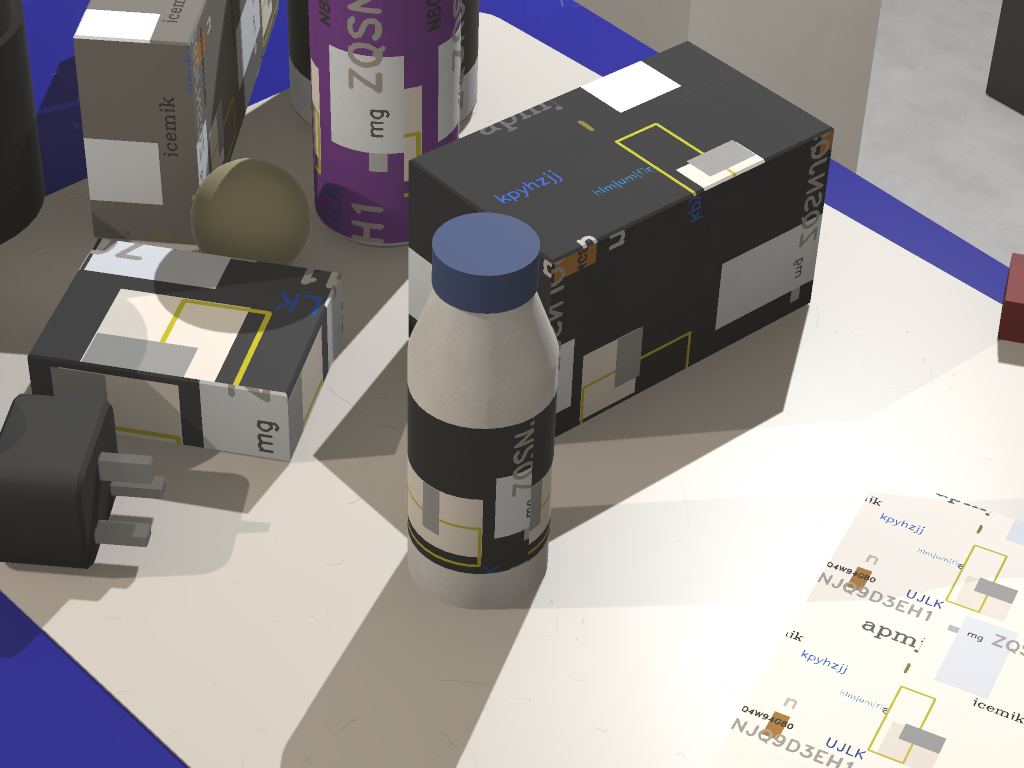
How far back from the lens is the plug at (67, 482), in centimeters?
67.8 cm

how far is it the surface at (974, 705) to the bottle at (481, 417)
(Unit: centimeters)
16.8 cm

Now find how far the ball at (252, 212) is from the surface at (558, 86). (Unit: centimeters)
18.4 cm

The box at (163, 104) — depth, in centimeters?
79.6 cm

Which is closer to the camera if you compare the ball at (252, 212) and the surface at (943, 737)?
the surface at (943, 737)

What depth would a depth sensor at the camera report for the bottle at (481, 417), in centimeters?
64.5 cm

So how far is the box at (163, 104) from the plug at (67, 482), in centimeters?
17.3 cm

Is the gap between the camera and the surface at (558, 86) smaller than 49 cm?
no

